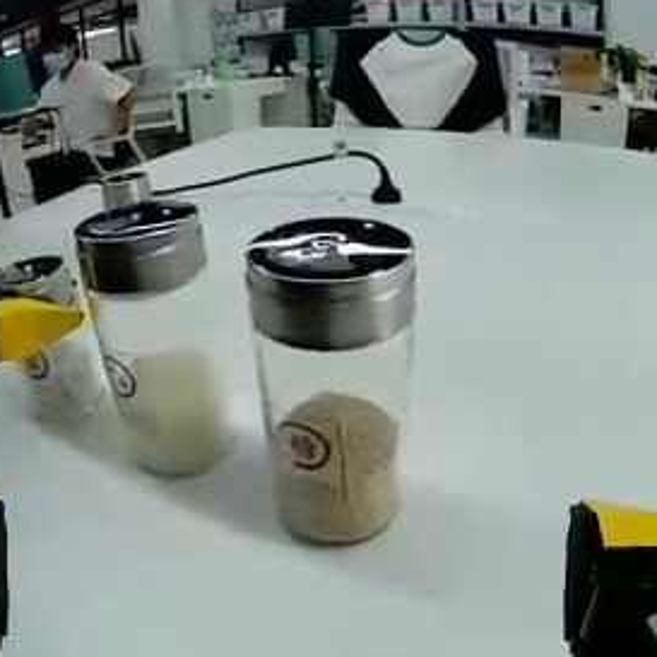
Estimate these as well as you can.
**From this photo, how wide is the seasoning bottle at pixel (330, 280), in centimeters? Round it. Digits only.**
5

